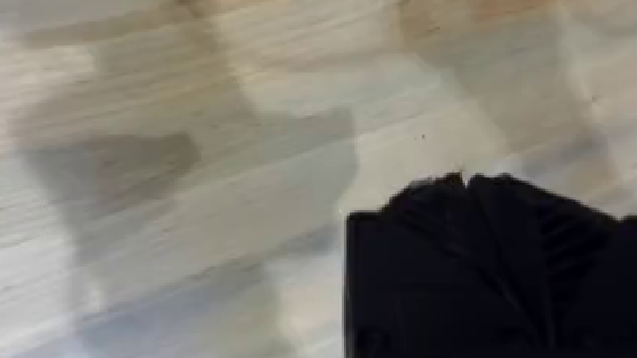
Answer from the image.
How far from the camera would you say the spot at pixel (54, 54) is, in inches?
10.5 in
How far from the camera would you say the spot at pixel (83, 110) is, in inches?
10.9 in
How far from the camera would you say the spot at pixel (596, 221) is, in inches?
6.4 in
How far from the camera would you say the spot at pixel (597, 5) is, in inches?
15.4 in
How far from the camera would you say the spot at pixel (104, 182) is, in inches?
11.3 in
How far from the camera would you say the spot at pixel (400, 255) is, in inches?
5.9 in
